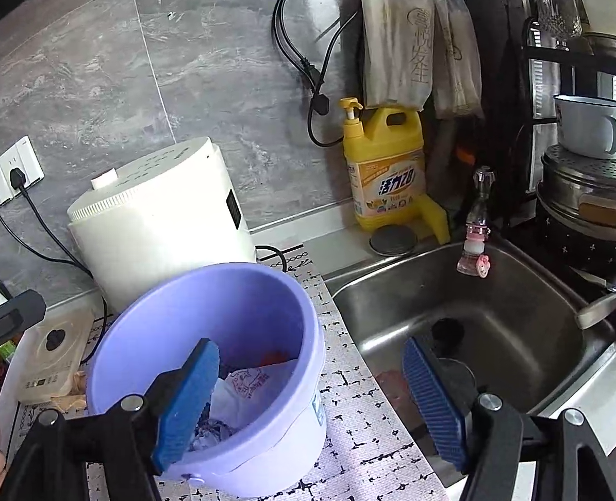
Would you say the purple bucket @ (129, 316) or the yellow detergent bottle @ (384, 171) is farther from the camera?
The yellow detergent bottle.
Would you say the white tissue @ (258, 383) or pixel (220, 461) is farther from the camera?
The white tissue @ (258, 383).
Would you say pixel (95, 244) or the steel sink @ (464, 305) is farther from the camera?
The steel sink @ (464, 305).
